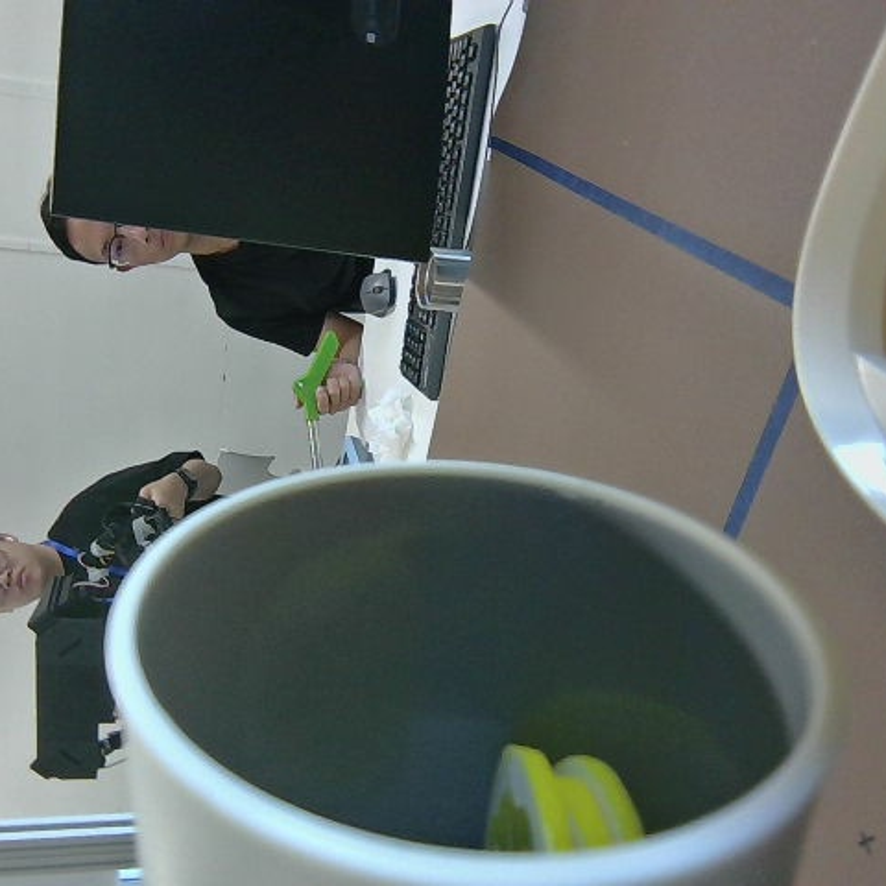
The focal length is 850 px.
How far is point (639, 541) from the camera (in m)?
0.143
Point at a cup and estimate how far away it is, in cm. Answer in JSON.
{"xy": [333, 646], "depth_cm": 15.1}
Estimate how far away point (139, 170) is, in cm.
67.7
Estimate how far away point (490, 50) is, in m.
0.952
